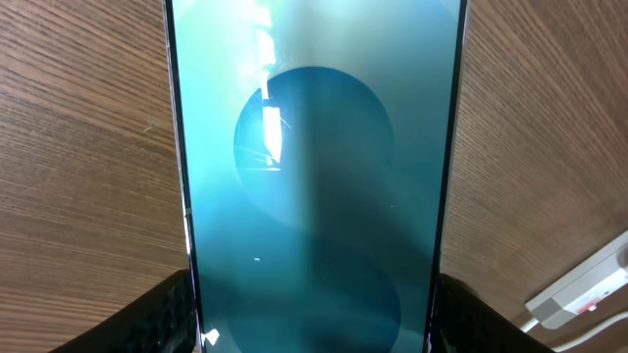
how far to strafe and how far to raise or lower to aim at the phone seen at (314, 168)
0.0 inches to the right, then 1.5 inches up
